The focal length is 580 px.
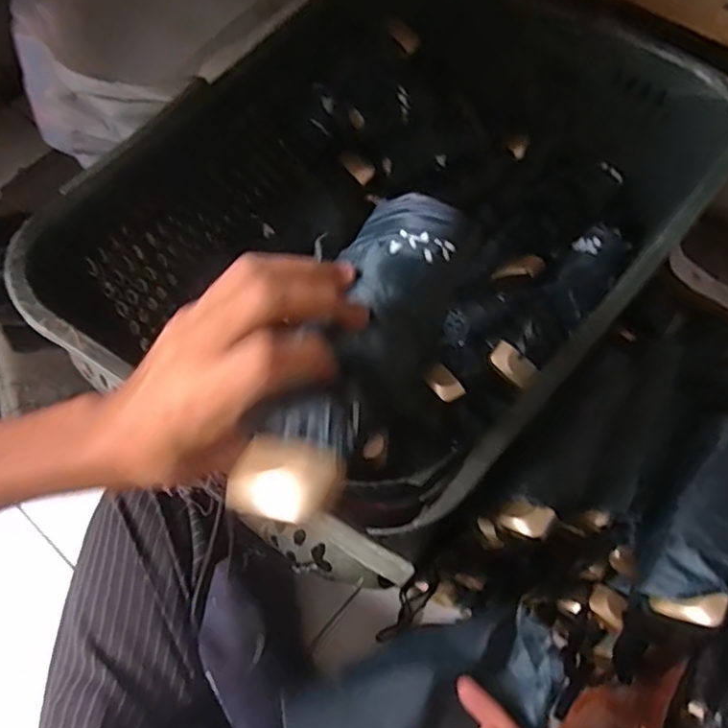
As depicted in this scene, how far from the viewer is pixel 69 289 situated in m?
0.48

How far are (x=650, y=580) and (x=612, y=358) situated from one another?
0.17m

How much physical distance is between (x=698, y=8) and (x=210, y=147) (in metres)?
0.50

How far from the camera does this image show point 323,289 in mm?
237

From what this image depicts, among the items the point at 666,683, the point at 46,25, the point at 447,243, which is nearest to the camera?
the point at 447,243

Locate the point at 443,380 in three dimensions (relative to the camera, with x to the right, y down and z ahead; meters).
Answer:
(0.081, 0.018, 0.592)

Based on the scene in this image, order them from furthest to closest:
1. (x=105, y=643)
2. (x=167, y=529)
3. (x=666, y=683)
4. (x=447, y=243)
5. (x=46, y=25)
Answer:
(x=46, y=25) > (x=167, y=529) > (x=105, y=643) > (x=666, y=683) > (x=447, y=243)

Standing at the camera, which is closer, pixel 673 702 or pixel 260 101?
pixel 673 702

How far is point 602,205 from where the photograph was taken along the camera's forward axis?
2.084ft

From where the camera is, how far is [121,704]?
463 mm

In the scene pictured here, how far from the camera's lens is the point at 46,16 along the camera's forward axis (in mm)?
620

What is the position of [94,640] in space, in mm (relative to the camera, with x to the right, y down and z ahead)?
(-238, 245, 492)

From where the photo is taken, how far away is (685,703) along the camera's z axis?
419 millimetres

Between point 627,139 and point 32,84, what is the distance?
2.144 feet

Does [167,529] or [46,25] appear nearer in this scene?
[167,529]

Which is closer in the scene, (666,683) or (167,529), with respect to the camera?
(666,683)

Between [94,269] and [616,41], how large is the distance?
20.34 inches

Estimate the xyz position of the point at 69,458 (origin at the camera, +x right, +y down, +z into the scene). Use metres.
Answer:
(-0.139, 0.045, 0.268)

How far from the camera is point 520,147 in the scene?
610 mm

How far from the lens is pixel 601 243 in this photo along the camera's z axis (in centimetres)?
57.1

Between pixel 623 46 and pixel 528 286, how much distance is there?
23.3 cm

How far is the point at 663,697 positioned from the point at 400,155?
21.49 inches

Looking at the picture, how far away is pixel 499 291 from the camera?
23.24 inches
